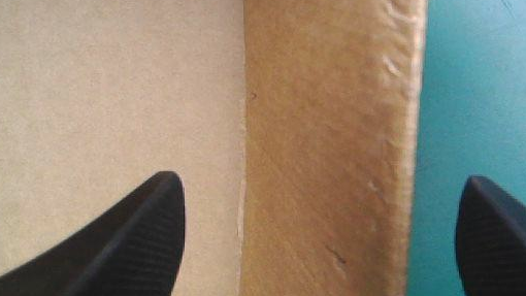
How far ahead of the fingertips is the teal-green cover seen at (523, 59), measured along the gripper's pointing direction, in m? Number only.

0.082

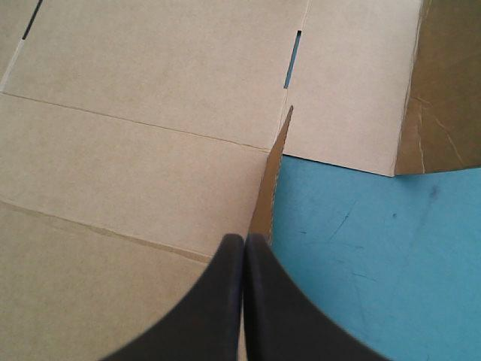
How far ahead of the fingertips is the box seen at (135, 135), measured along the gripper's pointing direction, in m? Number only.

0.231

